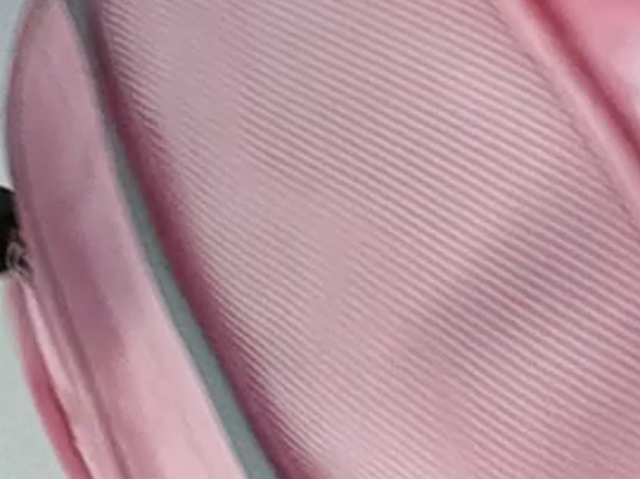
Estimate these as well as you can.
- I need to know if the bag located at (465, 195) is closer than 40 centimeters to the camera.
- Yes
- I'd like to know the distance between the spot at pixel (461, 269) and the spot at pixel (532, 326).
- Roughly 1.8 centimeters
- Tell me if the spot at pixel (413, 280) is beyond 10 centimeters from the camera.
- Yes
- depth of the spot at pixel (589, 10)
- Roughly 15.1 centimeters
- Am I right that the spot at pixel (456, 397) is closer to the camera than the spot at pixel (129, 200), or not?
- Yes
